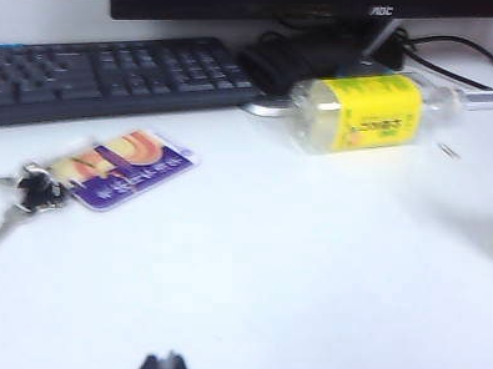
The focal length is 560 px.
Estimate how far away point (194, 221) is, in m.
0.414
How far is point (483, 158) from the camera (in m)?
0.532
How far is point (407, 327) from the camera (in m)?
0.352
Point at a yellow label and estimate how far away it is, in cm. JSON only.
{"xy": [380, 106], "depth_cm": 49.4}
